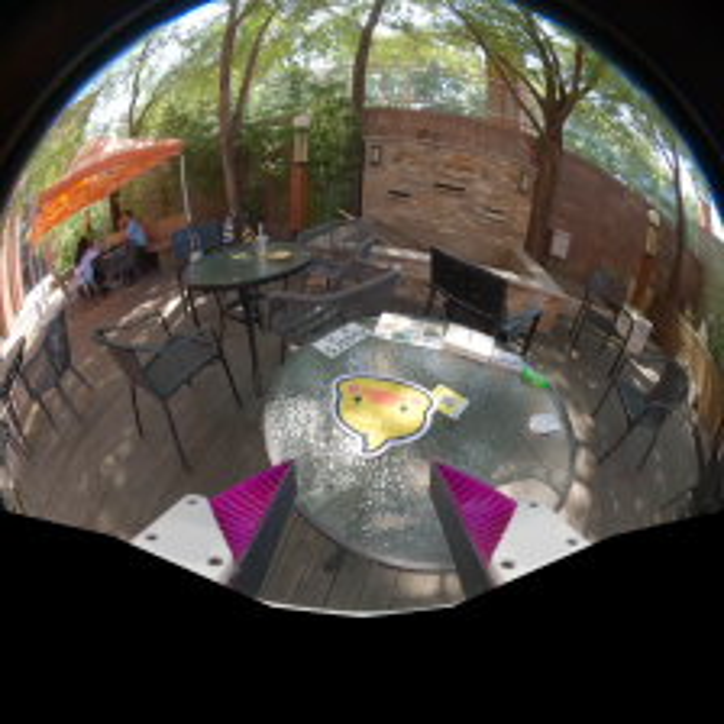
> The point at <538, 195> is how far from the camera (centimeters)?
I'd say 297.0 centimeters.
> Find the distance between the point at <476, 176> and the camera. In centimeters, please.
It's about 319.6 centimeters away.
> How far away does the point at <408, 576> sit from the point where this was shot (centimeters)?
86.4 centimeters from the camera.
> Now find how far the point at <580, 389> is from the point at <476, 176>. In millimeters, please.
Around 3234 millimeters.
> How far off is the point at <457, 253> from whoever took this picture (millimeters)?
Roughly 3929 millimeters from the viewpoint.
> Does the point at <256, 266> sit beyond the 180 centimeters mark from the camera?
no
